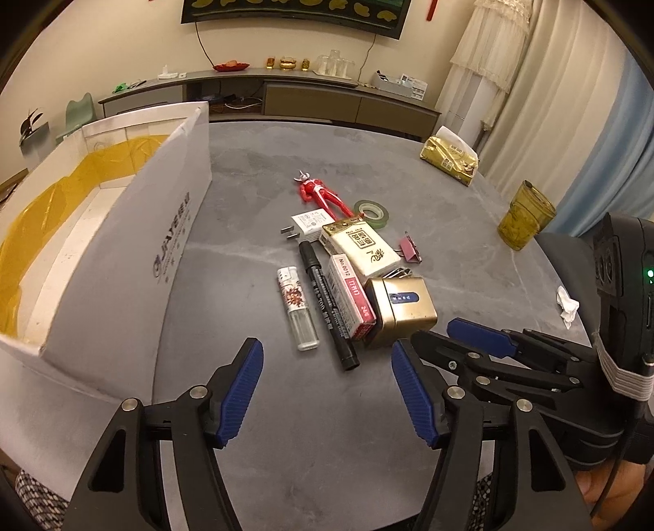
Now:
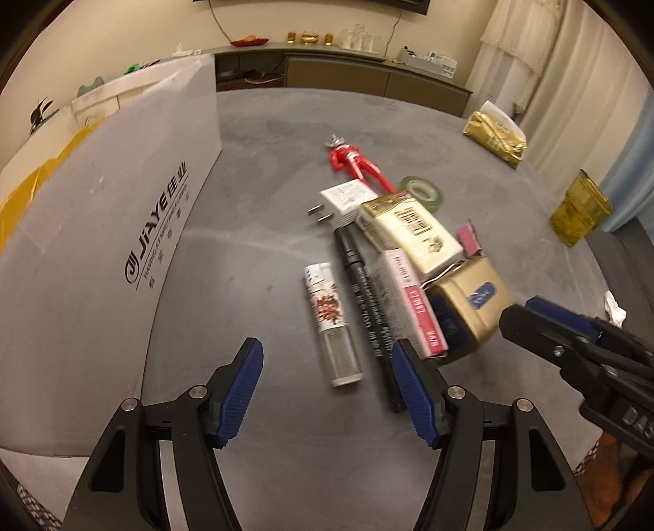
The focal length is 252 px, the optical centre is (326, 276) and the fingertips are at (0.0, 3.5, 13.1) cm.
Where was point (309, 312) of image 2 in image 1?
[281, 300]
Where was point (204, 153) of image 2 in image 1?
[200, 185]
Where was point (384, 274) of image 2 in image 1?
[332, 271]
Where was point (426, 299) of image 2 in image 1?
[361, 288]
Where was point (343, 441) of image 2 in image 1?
[307, 391]
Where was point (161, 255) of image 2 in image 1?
[173, 261]
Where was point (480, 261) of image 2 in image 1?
[410, 273]
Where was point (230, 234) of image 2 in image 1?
[223, 247]
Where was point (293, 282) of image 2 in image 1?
[269, 280]
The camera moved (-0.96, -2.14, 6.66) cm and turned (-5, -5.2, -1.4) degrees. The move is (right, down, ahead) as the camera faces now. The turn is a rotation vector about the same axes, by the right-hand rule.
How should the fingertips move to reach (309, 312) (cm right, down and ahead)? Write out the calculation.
In image 1: (281, 300)
Lens distortion: small
Without the rotation = (281, 300) rotated by (5, 5.2, 1.4) degrees = (304, 277)
Parallax in y = 277 - 312 = -35 px
Pixels from centre = 277 - 276 = 1 px
Depth = (focal length × move down - pixels from centre × move ahead) / parallax = (252 × (-2.14) - 1 × 6.66) / (-35) = (-539.28 - 6.66) / (-35) = -545.94 / (-35) = 15.6 cm
Right of the camera = (x - centre x) × depth / focal length = (309 - 326) × 15.6 / 252 = -1.1 cm
Down from the camera = (y - centre y) × depth / focal length = (312 - 276) × 15.6 / 252 = 2.2 cm
From the fingertips = (right, down, depth) - fingertips = (-1.1, 2.2, 15.6) - (0.0, 3.5, 13.1) = (-1.1, -1.3, 2.5) cm
Between the fingers? no
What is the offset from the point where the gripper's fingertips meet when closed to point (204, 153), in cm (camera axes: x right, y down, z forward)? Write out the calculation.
In image 1: (200, 185)
Lens distortion: noticeable, but triangulation still works here
Without the rotation = (200, 185) rotated by (5, 5.2, 1.4) degrees = (226, 161)
Parallax in x = 226 - 204 = 22 px
Pixels from centre = 226 - 326 = -100 px
Depth = (focal length × move right - pixels from centre × move ahead) / parallax = (252 × (-0.96) - (-100) × 6.66) / 22 = (-241.92 - (-666)) / 22 = 424.08 / 22 = 19.3 cm
Right of the camera ≈ -11.3 cm
Down from the camera ≈ -11.4 cm
From the fingertips = (right, down, depth) - fingertips = (-11.3, -11.4, 19.3) - (0.0, 3.5, 13.1) = (-11.3, -14.9, 6.2) cm
Between the fingers? no
